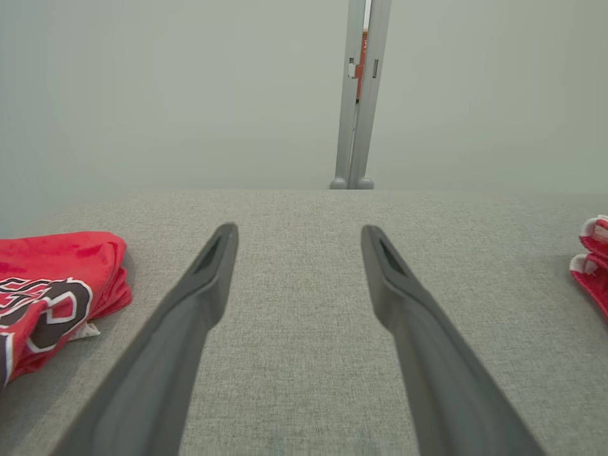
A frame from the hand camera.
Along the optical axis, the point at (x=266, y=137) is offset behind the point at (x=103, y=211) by 33 centimetres.
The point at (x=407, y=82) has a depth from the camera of 64 centimetres.
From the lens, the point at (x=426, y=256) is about 29 centimetres away.
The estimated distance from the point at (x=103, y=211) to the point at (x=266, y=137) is 41 centimetres.
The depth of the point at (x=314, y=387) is 19 centimetres.
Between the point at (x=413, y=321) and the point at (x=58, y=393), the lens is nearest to the point at (x=413, y=321).
